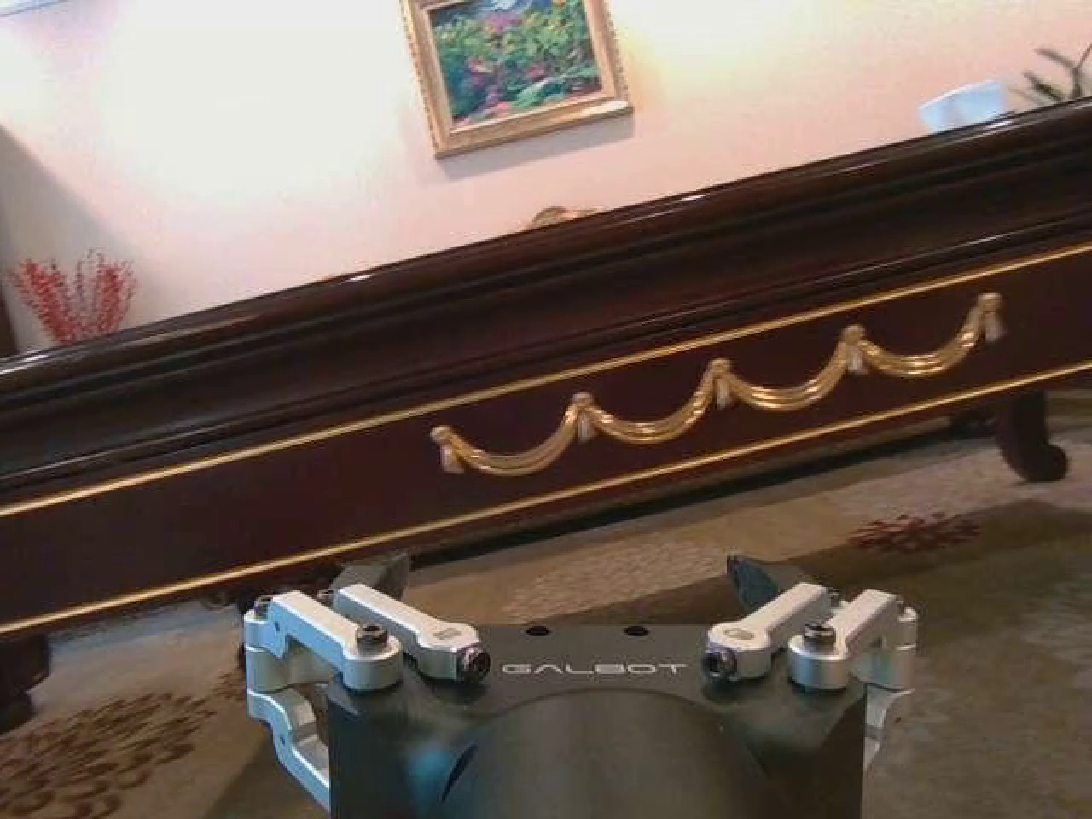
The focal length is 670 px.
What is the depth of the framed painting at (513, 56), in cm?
263.2
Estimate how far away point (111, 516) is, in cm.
51.7
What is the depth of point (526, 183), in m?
2.636
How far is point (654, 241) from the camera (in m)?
0.488
